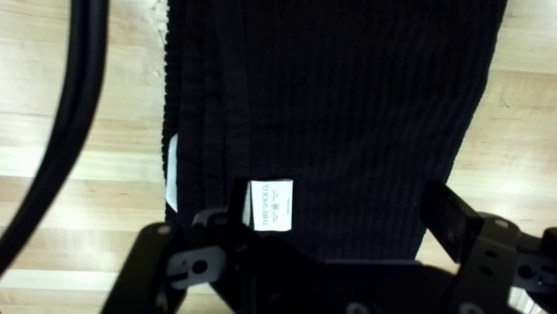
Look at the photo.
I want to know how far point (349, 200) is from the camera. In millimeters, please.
Roughly 231 mm.
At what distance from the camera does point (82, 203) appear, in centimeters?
Roughly 26.3 cm.
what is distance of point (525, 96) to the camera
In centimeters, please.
Roughly 22.7 cm.
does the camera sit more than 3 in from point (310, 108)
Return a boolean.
True
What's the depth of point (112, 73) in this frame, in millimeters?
Roughly 213 mm.
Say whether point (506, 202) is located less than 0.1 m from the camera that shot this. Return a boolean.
False
